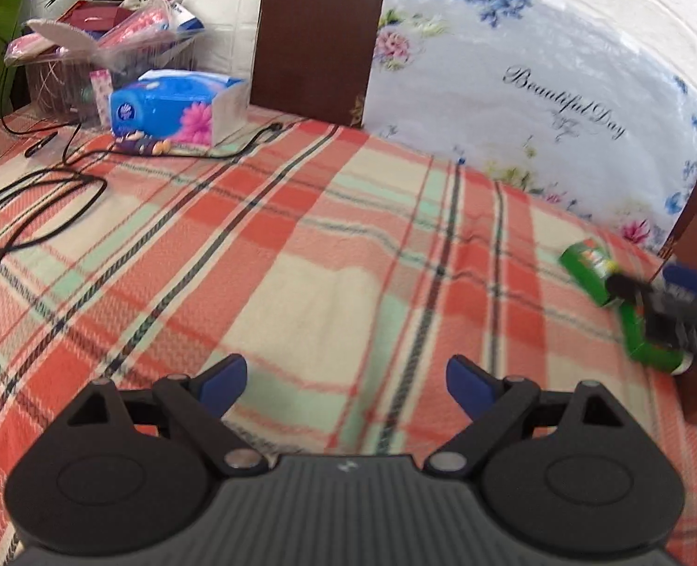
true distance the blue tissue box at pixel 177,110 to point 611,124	0.482 m
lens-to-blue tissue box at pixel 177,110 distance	0.277 m
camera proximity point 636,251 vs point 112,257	point 112,257
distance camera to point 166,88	0.275 m
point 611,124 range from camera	0.295 m
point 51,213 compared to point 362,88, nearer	point 51,213
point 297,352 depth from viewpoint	0.175 m
